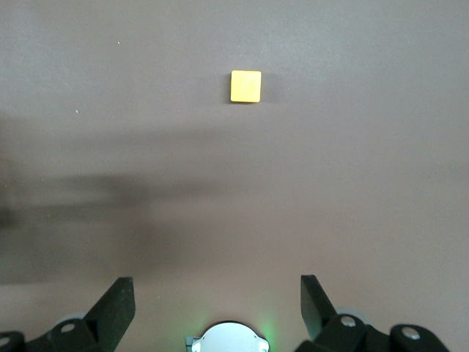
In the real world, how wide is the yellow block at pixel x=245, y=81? I'd estimate 49mm.
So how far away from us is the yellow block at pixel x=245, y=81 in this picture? 468mm, roughly.
